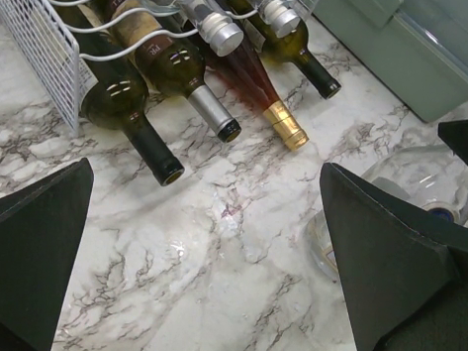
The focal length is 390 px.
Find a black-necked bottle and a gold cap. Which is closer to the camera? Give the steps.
Black-necked bottle: pixel (113, 103), depth ≈ 39.3 cm
Gold cap: pixel (293, 135), depth ≈ 48.6 cm
Depths: 39.3 < 48.6
Closer to the camera: black-necked bottle
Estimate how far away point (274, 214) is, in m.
0.453
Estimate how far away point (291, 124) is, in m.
0.491
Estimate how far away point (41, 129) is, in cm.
42.5
